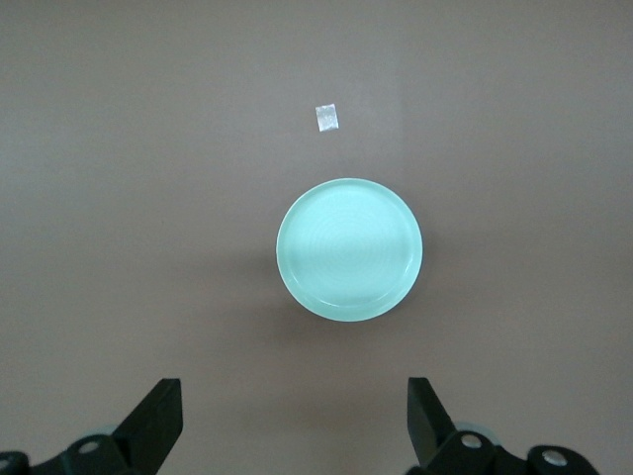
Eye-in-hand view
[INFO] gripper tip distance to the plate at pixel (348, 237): 13 in
